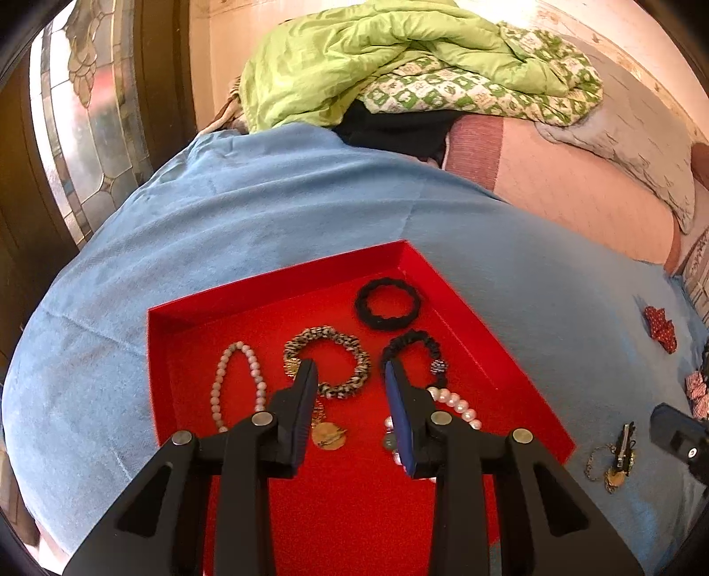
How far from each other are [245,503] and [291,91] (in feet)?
1.910

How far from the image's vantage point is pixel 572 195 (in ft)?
1.358

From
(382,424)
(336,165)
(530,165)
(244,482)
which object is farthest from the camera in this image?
(530,165)

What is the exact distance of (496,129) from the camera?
416 millimetres

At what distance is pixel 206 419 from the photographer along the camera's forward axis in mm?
151

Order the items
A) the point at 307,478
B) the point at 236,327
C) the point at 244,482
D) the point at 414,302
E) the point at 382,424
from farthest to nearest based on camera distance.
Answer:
the point at 414,302 → the point at 236,327 → the point at 382,424 → the point at 307,478 → the point at 244,482

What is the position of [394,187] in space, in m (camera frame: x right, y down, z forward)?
(0.065, -0.169, 0.396)

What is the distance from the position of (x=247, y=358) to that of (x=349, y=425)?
8.8 cm

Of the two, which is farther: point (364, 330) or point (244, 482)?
point (364, 330)

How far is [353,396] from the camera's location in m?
0.176

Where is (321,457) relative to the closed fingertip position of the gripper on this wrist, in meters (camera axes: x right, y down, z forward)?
(-0.019, 0.066, 0.018)

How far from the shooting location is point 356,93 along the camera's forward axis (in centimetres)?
46.3

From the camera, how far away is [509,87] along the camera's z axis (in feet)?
1.162

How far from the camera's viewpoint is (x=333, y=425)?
0.524 ft

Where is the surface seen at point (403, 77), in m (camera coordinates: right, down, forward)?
(0.105, -0.457, 0.426)

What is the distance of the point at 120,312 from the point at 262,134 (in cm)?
41.5

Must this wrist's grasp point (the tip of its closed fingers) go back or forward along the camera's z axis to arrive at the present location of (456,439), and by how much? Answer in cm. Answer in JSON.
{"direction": "back", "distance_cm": 6.4}

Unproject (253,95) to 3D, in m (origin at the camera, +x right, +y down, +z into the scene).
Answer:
(-0.217, -0.439, 0.446)

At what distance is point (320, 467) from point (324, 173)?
36.6 centimetres

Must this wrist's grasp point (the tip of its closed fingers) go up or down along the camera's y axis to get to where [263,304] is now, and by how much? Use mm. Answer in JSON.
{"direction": "up", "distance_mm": 28}

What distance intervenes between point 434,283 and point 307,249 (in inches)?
5.30

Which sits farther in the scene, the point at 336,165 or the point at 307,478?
the point at 336,165

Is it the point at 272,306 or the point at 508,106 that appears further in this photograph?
the point at 508,106

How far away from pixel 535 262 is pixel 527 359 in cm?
17.7

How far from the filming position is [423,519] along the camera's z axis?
123mm

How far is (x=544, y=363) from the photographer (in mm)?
210

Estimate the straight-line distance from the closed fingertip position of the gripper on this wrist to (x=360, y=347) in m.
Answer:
0.068
